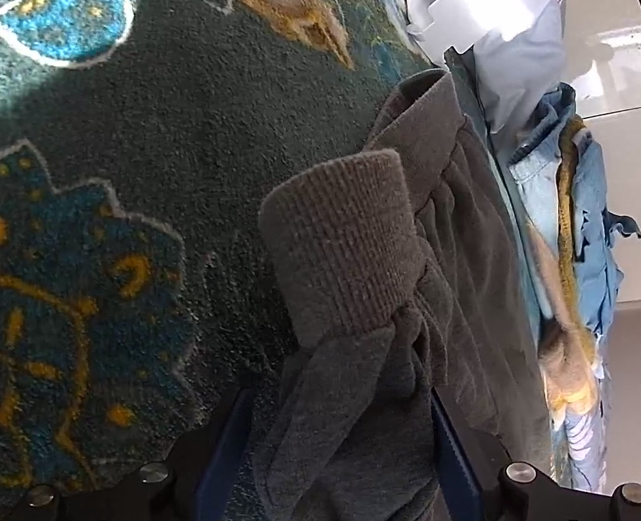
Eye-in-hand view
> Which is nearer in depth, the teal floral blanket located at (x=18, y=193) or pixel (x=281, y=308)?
the teal floral blanket located at (x=18, y=193)
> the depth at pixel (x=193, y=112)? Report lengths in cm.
about 13.0 cm
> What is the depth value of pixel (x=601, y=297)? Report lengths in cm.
about 54.8 cm
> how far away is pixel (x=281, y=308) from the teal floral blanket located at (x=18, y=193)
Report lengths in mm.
about 97 mm
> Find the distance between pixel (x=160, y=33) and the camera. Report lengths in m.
about 0.123 m
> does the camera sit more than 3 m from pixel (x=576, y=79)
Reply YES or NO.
NO
